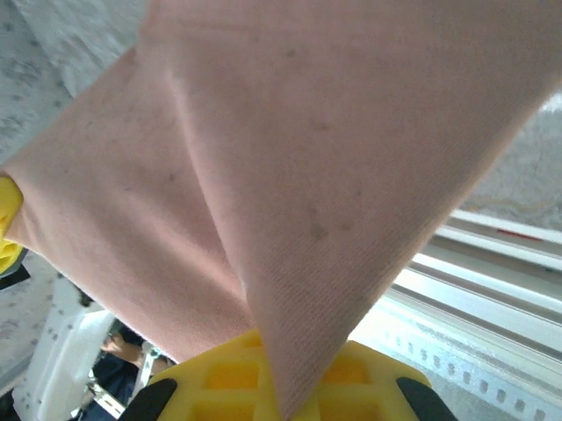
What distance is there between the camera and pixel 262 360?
0.231 ft

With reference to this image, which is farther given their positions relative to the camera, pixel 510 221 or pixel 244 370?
pixel 510 221

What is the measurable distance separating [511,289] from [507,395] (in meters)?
0.10

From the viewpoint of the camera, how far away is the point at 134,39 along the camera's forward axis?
0.29m

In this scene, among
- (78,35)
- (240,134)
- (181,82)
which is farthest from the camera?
(78,35)

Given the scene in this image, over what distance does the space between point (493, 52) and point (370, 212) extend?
62mm

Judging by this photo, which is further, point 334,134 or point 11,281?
point 11,281

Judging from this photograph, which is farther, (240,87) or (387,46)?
(240,87)

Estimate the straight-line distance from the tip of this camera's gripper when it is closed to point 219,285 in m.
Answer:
0.04

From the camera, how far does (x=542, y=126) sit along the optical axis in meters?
0.13

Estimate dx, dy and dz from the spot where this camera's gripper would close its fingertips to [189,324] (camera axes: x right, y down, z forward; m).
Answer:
(-0.035, 0.006, 0.032)

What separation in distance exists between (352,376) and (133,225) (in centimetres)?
11.6

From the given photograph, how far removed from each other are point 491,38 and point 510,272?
127 millimetres

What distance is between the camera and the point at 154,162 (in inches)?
6.15

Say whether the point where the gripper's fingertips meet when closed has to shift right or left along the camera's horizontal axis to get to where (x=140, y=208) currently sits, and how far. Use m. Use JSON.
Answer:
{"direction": "left", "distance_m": 0.064}

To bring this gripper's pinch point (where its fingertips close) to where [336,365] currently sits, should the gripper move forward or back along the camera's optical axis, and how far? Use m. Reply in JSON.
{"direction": "back", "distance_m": 0.022}

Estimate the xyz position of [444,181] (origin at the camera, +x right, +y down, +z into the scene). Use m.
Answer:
(0.043, -0.008, 0.090)

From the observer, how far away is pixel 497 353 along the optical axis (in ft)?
0.70

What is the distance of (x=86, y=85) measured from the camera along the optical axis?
44.7 cm

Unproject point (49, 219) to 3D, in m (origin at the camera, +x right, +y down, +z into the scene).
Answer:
(-0.112, 0.004, 0.164)

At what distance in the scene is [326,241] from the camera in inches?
3.46

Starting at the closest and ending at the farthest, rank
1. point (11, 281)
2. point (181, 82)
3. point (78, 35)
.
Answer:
point (181, 82)
point (11, 281)
point (78, 35)

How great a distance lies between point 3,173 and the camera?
17.7cm

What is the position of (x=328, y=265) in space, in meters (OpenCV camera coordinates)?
(0.011, 0.013, 0.081)

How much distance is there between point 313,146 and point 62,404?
18.73 inches

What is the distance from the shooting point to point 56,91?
553 millimetres

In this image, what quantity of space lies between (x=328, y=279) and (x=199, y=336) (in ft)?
0.22
